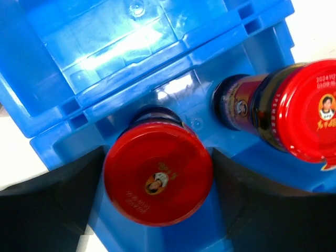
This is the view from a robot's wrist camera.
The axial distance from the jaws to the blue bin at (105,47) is 13.7cm.
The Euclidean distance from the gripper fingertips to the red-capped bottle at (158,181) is 3.5cm.
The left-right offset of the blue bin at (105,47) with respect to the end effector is 6.2cm left.
